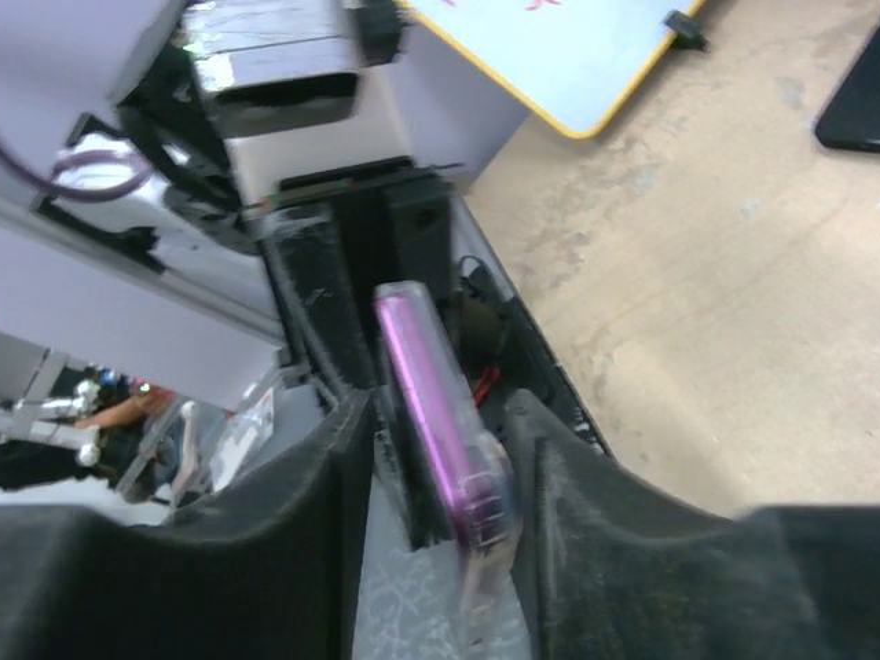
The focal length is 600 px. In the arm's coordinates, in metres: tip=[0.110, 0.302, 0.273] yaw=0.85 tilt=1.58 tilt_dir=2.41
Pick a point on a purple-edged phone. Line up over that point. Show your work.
Purple-edged phone: at (462, 454)
Going straight down, the gripper lands at: (440, 400)
Offset right in the image ~ 0.015 m
Offset up in the image ~ -0.024 m
Image right, in the arm's axes = (cos(yaw), sin(yaw)) = (cos(0.85), sin(0.85)) = (0.660, 0.751)
Image up, in the arm's axes = (-sin(yaw), cos(yaw)) = (-0.751, 0.660)
Move = offset right * image right + offset up * image up = 0.015 * (0.660, 0.751) + (-0.024) * (-0.751, 0.660) = (0.028, -0.005) m
New position = tip + move = (0.110, 0.302) + (0.028, -0.005) = (0.138, 0.297) m
Distance to move = sqrt(0.028**2 + (-0.005)**2) = 0.028 m
Lined up already (within 0.02 m)? 0.028 >= 0.02, so no
